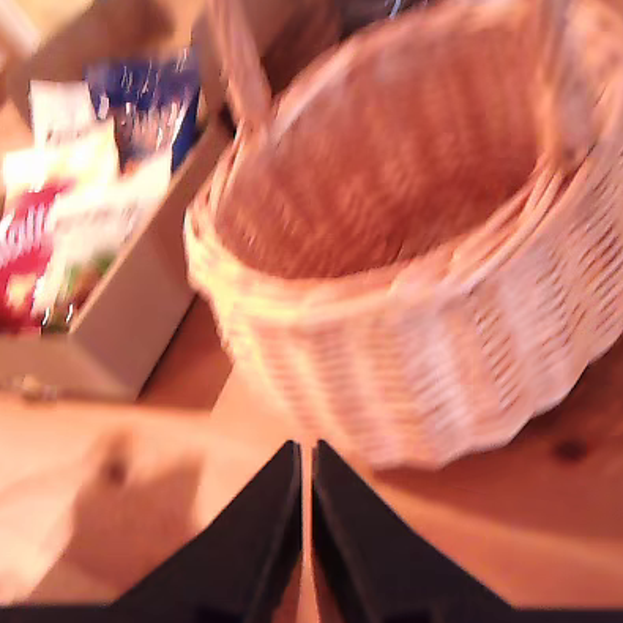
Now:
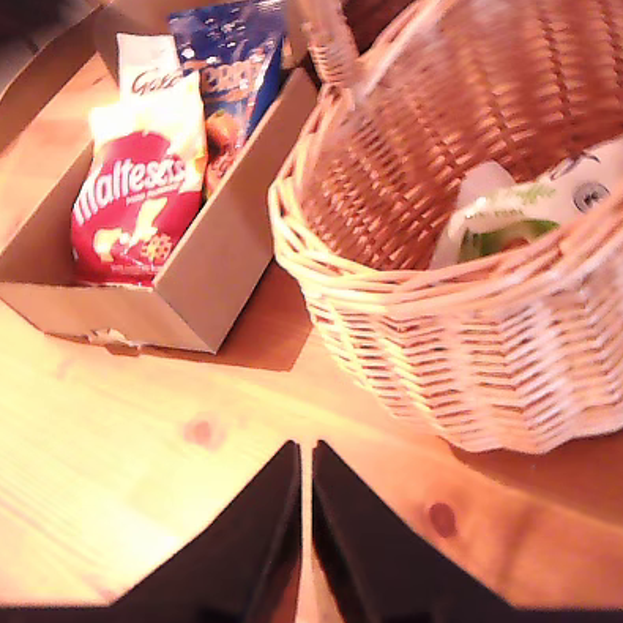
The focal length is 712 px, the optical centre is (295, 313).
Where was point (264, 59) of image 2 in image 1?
[179, 108]
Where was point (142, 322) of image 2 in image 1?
[58, 368]
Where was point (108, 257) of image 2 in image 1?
[22, 304]
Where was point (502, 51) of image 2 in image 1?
[402, 107]
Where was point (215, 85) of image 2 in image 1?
[130, 133]
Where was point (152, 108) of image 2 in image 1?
[66, 155]
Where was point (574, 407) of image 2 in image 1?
[467, 416]
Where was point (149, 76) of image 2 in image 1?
[63, 124]
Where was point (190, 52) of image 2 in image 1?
[105, 101]
